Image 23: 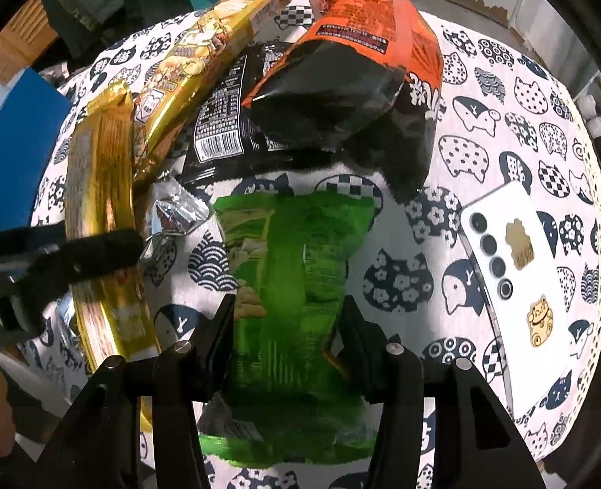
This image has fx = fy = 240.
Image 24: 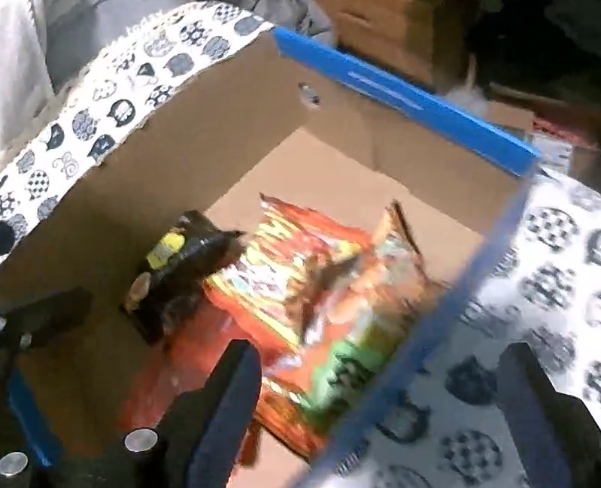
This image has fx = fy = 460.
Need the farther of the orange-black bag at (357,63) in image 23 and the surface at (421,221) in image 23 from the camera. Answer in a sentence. I think the surface at (421,221) in image 23.
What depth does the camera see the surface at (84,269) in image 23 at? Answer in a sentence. The depth is 6.8 centimeters.
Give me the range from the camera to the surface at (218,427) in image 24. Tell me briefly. Roughly 8.9 centimeters from the viewpoint.
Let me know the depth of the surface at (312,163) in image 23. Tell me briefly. About 14.0 centimeters from the camera.
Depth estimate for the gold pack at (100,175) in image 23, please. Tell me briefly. Roughly 9.0 centimeters.
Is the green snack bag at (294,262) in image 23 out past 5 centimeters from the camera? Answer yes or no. Yes.
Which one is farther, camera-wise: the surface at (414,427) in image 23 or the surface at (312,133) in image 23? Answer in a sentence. The surface at (312,133) in image 23 is the farther one.
